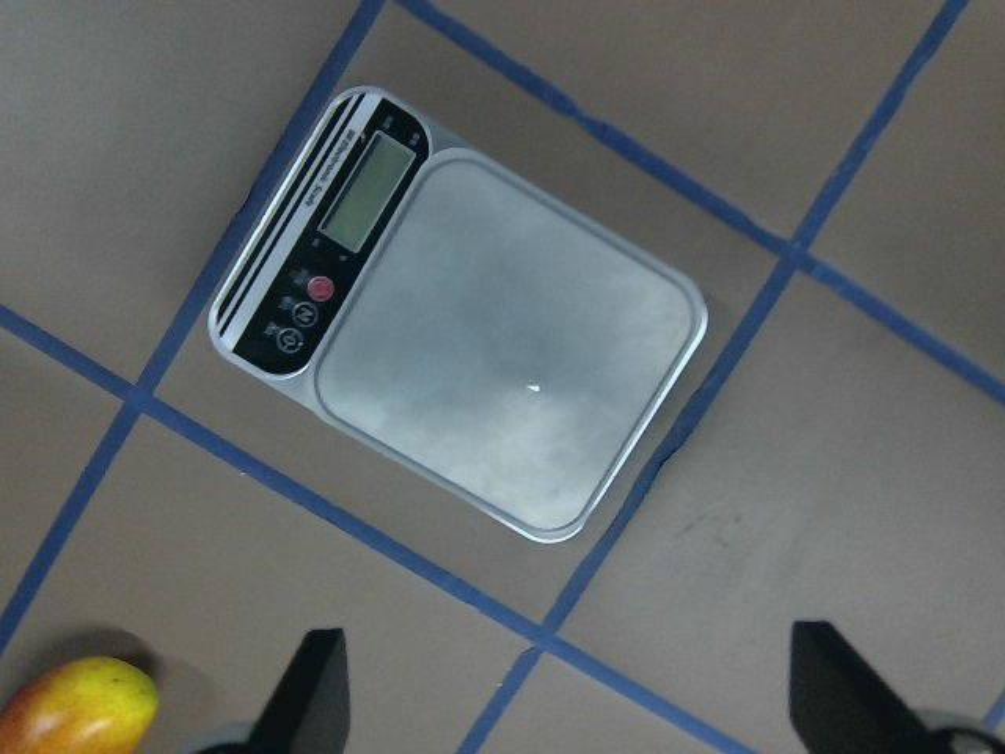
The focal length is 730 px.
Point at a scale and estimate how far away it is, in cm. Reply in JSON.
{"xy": [459, 321], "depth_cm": 33.0}
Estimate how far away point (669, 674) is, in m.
0.380
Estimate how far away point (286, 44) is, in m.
0.342
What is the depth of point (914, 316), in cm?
36.3
